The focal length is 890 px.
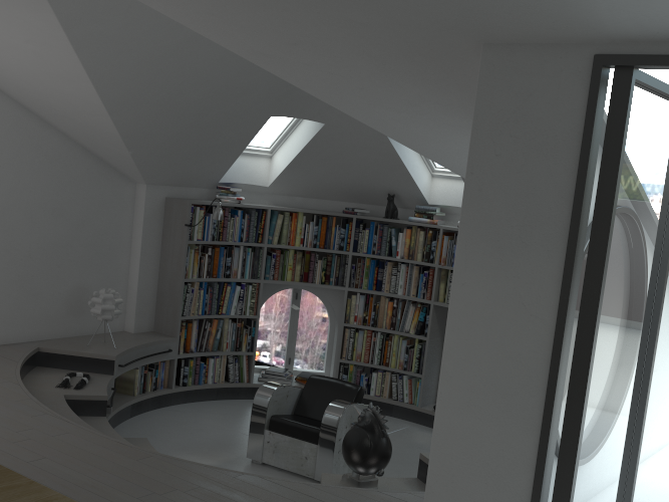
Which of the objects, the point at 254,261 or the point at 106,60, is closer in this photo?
the point at 106,60

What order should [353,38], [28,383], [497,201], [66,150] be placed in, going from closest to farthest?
[497,201] < [353,38] < [28,383] < [66,150]

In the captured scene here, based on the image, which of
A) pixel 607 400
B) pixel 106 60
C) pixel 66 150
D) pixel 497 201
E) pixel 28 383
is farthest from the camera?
pixel 607 400

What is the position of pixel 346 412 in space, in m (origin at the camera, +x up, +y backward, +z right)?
(-1.28, -7.09, 0.09)

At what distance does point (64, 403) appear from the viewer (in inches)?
263

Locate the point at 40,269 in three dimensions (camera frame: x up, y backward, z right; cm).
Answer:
(-17, -781, -263)

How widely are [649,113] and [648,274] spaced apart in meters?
6.78

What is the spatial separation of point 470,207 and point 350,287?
536cm

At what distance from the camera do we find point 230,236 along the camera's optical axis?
9.05m

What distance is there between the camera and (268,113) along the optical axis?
8.05 m

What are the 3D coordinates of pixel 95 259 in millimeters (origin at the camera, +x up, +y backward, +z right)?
(-80, -8322, -2265)

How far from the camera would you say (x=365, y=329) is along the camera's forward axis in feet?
31.2

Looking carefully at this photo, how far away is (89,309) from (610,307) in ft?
59.8

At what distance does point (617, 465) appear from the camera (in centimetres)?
1279

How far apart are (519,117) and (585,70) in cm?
34

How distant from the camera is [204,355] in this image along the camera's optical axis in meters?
9.00

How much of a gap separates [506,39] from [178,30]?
2852 millimetres

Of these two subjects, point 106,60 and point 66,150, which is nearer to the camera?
point 106,60

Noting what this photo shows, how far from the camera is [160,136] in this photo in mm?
7638

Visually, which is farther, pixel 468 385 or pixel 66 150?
pixel 66 150

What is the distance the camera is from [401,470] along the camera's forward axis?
7691 mm

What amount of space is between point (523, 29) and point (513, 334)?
1.34m

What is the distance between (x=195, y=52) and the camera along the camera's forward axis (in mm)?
6507
